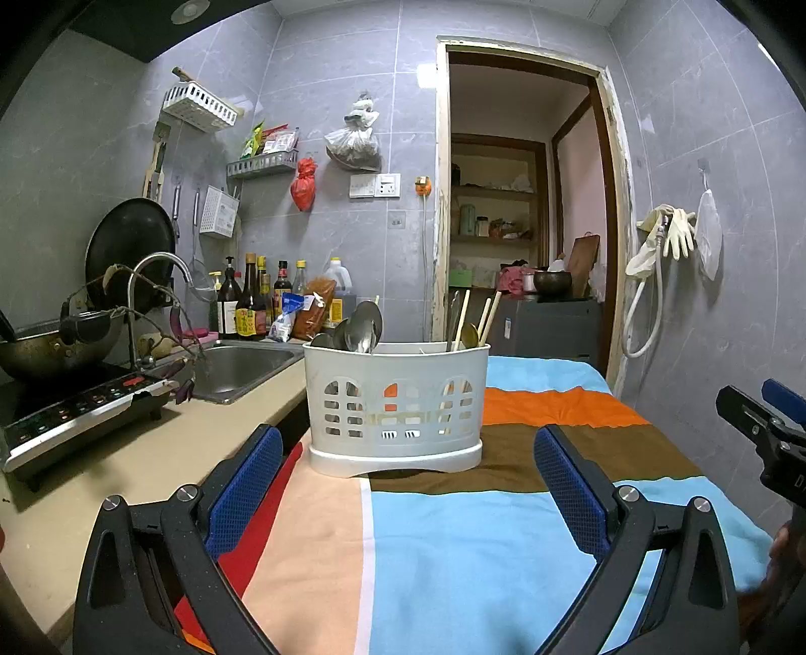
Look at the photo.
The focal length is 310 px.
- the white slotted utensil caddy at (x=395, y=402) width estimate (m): 0.174
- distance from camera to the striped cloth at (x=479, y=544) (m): 0.189
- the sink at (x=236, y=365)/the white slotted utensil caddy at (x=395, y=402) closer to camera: white slotted utensil caddy
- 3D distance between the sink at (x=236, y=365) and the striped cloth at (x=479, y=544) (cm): 82.7
